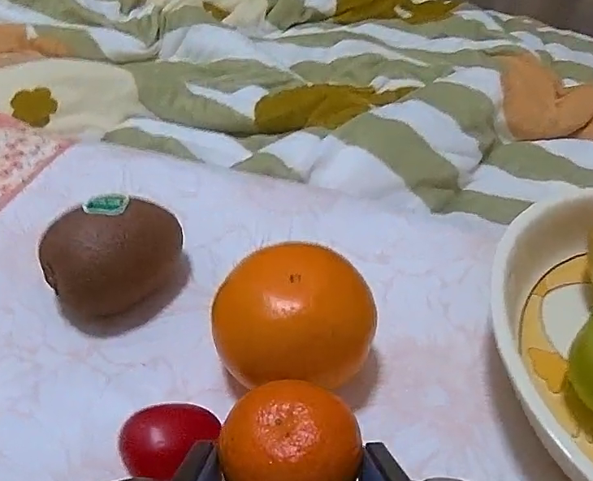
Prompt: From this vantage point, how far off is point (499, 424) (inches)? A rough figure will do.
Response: About 8 in from the camera.

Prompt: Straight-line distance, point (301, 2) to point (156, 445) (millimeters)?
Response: My estimate is 1011 mm.

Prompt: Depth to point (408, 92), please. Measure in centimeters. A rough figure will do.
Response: 81 cm.

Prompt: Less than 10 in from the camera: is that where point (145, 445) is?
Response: yes

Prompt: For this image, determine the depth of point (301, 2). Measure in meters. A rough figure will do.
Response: 1.05 m, roughly.

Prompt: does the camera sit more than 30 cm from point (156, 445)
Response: no

